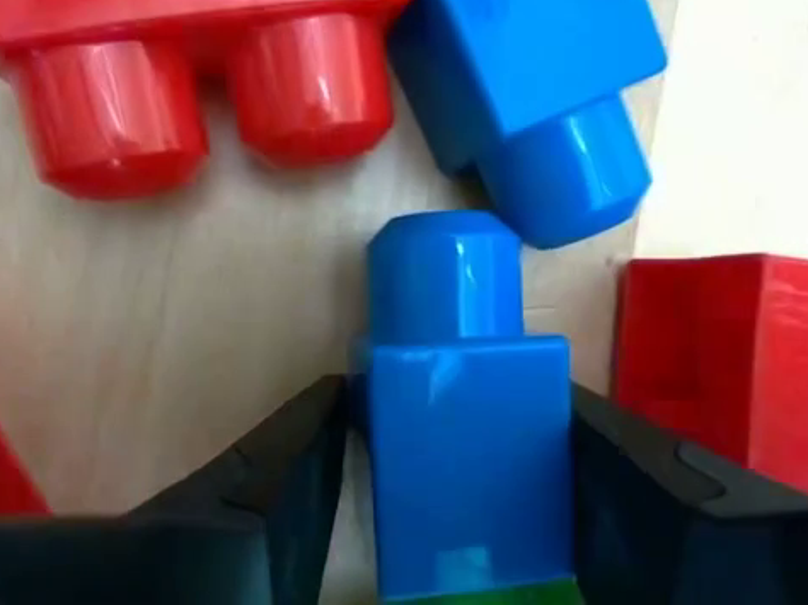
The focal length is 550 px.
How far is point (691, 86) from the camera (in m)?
0.120
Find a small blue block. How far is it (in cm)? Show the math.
Position in the image: (466, 382)
Edges: (368, 409), (568, 394)
Size in the image = sqrt((568 - 368)**2 + (409 - 394)**2) = 201 px
Real size ~ 3.0 cm
Distance = focal length * real size / size in the image = 550 * 3.0 / 201 = 8.2 cm
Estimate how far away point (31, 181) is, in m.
0.097
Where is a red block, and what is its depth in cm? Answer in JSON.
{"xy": [750, 346], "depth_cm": 9.0}
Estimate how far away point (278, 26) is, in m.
0.078
